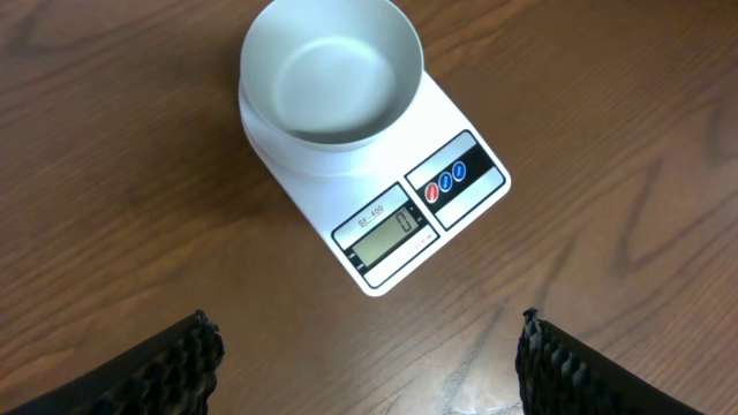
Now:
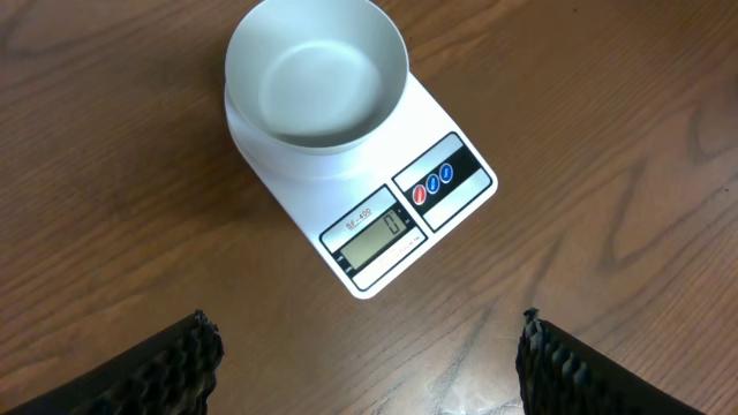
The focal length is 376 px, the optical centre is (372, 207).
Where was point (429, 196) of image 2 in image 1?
[442, 194]
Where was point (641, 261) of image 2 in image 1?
[656, 262]
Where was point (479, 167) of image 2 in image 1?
[492, 166]
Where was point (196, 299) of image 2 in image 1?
[209, 293]
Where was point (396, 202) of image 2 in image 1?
[408, 200]
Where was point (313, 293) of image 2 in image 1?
[324, 290]
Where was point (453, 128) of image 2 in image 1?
[467, 126]
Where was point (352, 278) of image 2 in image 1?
[363, 275]
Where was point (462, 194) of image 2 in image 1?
[475, 192]
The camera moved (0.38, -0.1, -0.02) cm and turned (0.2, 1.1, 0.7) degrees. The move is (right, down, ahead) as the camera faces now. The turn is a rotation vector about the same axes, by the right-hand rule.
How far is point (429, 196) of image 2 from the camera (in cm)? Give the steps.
In image 1: (442, 194)
Lens distortion: small
With the camera's turn undone = (442, 194) rotated by (-0.2, -1.1, -0.7) degrees = (434, 195)
Disparity in x = 434 - 429 = 5 px, too small to triangulate
Estimated depth ≈ 30.1 cm
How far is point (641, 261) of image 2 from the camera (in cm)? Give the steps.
In image 1: (656, 262)
Lens distortion: small
With the camera's turn undone = (656, 262) rotated by (-0.2, -1.1, -0.7) degrees = (646, 259)
Disparity in x = 646 - 641 = 5 px, too small to triangulate
Estimated depth ≈ 31.8 cm
